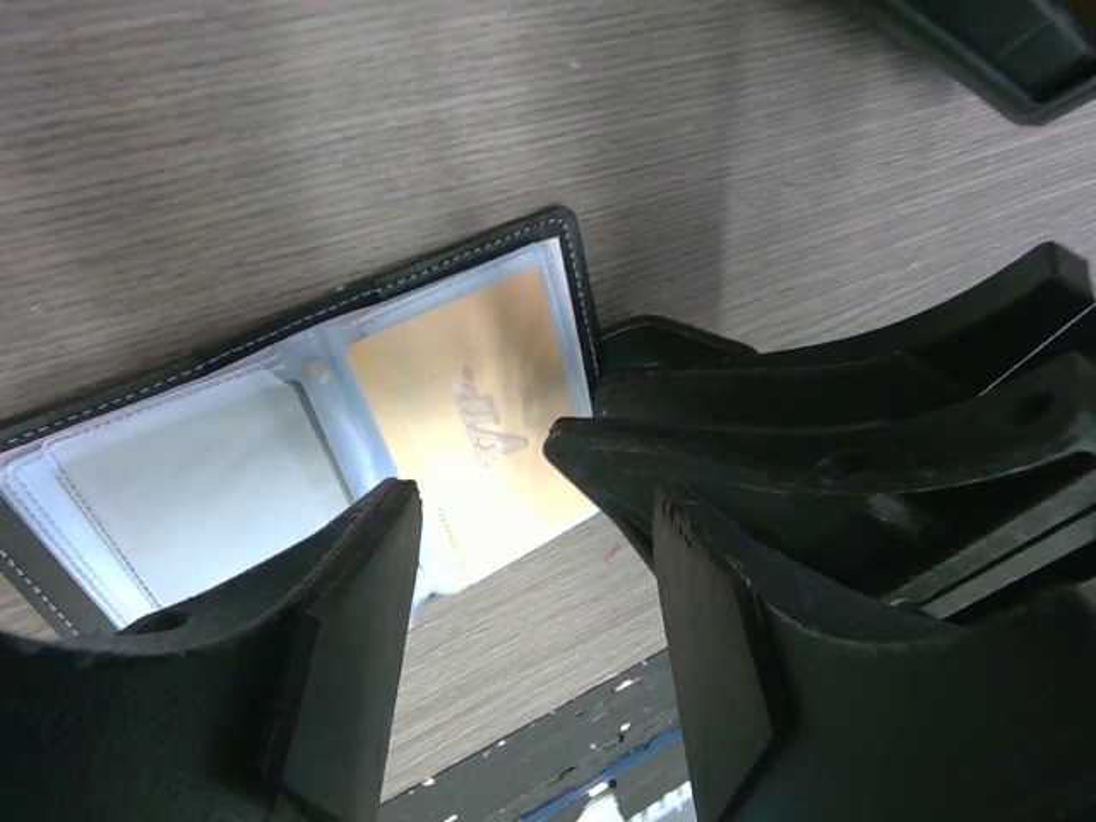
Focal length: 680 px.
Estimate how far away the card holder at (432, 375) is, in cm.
17.2
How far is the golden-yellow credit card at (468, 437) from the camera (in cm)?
19.9
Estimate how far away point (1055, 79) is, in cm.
20.2
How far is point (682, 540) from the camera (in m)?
0.116
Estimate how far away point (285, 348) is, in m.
0.157
